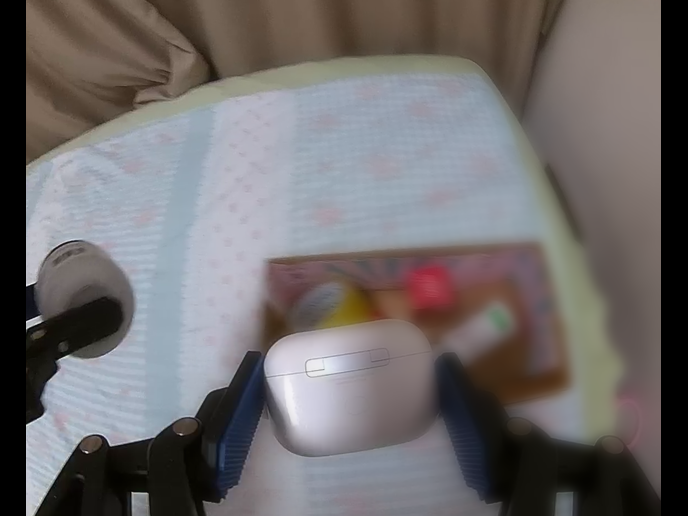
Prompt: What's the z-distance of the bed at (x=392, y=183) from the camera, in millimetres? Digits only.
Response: 516

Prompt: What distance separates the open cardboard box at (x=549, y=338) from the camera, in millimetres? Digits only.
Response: 314

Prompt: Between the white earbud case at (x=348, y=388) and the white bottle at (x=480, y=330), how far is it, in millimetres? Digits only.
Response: 311

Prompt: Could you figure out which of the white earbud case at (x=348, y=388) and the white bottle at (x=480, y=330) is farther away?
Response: white bottle

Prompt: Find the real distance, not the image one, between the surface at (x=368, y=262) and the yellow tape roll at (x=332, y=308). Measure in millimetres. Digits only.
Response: 64

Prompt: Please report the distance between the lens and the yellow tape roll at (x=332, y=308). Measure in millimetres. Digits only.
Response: 358

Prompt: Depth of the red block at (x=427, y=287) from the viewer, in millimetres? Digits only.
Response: 335

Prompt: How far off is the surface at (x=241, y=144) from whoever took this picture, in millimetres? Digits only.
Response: 599

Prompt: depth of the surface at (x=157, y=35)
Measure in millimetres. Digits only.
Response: 592

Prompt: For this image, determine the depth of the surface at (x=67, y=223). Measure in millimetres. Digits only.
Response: 590

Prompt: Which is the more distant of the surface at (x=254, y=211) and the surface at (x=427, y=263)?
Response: surface at (x=254, y=211)

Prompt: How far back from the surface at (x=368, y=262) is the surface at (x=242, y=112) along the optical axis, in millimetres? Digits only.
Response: 263

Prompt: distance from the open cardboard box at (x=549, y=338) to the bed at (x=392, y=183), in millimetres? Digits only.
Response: 322

